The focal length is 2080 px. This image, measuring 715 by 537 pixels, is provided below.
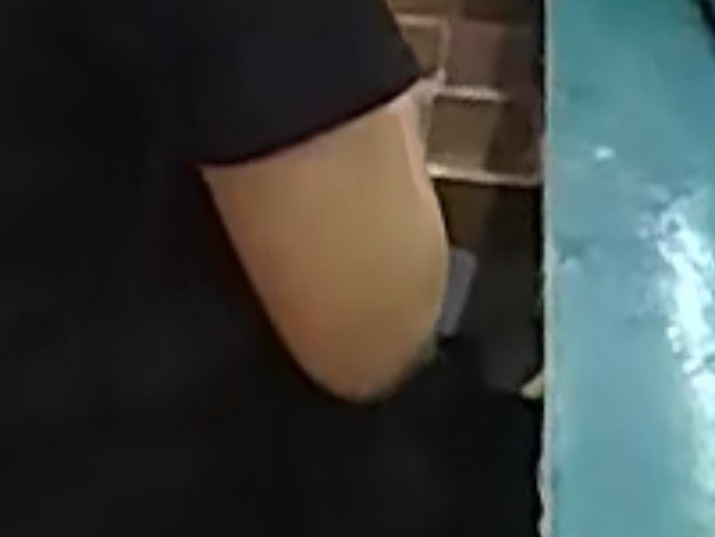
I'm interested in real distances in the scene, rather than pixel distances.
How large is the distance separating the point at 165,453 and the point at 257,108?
0.783 ft

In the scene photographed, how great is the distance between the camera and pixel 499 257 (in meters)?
1.13

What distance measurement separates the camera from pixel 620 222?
35.73 inches

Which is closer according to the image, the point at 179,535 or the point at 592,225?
the point at 592,225

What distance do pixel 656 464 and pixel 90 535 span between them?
41.4 centimetres

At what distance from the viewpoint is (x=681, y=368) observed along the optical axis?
77.8 cm

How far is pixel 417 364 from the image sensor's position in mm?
987

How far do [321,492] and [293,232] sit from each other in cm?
20.7

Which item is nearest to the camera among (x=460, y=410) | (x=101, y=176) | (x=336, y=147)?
(x=336, y=147)

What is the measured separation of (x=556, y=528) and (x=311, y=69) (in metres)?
0.23

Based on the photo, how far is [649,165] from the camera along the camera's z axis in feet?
3.23

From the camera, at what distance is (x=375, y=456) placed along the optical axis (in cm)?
103.1

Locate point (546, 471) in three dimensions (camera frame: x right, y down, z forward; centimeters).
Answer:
(6.6, 7.0, 72.6)

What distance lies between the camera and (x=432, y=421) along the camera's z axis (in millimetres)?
1016

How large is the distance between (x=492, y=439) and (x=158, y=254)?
197 mm

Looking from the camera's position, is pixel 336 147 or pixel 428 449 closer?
pixel 336 147

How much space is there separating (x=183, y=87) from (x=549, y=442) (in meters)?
0.20

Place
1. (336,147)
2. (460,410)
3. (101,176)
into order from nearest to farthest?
(336,147) → (101,176) → (460,410)

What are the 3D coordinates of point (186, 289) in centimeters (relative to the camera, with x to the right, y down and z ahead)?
(-8.0, 1.0, 98.2)

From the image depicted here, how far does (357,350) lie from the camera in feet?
3.18

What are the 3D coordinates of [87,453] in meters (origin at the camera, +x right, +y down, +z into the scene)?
(-0.132, 0.090, 1.028)

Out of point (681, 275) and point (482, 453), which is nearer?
point (681, 275)

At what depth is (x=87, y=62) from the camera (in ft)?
2.61
